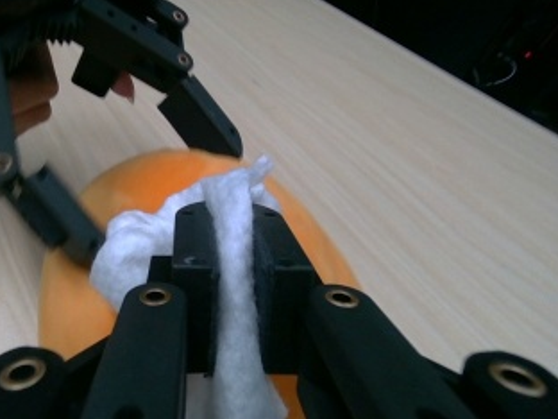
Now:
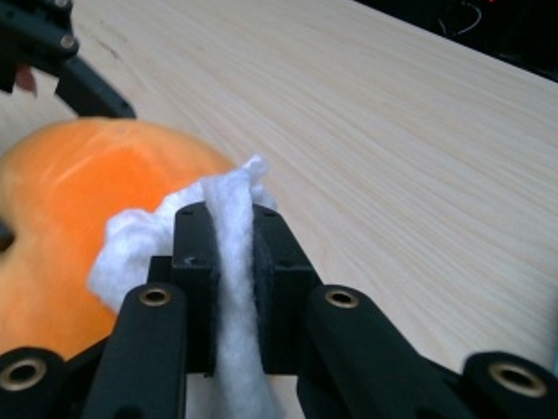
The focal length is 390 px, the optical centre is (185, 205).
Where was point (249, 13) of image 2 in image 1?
[303, 50]
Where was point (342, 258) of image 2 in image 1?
hidden
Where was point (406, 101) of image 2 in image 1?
[460, 166]
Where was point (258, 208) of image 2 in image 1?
on the gripper
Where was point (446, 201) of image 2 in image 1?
[500, 283]
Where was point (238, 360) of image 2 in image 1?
moved
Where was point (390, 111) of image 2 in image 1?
[444, 176]
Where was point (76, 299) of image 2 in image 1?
hidden
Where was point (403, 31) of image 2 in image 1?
[456, 89]
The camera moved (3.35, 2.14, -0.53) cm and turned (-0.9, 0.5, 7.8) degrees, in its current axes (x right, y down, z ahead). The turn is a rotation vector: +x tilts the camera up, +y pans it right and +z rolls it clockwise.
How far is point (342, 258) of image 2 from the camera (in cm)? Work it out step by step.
Same point in image 1: hidden, so can't triangulate
Estimated depth: about 22.3 cm
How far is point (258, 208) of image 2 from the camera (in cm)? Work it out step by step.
Same point in image 1: it moves with the camera, so can't triangulate
Estimated depth: about 9.8 cm
